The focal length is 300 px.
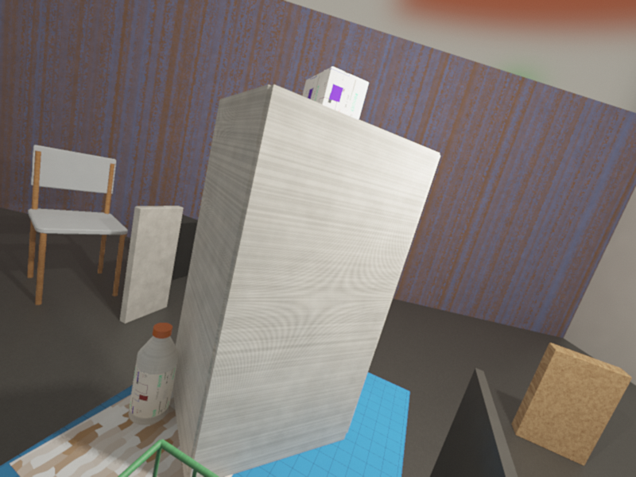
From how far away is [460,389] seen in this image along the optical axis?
2.007 meters

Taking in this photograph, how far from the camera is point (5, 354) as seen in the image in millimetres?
1355

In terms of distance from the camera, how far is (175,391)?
600 mm

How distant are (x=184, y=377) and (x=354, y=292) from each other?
34.6 centimetres

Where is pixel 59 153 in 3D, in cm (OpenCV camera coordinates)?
(-160.8, -52.6, 188.6)

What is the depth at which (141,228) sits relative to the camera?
1674 millimetres

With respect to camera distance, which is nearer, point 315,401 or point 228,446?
point 228,446

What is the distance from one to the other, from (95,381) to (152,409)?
1110mm

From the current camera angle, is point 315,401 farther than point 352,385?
No

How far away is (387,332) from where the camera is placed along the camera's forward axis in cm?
254.2

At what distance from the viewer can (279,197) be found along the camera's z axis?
384 mm

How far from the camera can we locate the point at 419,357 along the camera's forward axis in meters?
2.281

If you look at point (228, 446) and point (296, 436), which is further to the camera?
point (296, 436)

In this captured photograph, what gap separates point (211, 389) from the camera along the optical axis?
423 mm

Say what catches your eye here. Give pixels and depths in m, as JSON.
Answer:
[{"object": "bottle", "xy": [153, 377], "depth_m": 0.517}]

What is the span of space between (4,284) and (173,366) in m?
2.096

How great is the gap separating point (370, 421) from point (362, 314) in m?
0.323

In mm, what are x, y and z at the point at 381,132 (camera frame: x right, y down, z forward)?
(91, -150, 430)
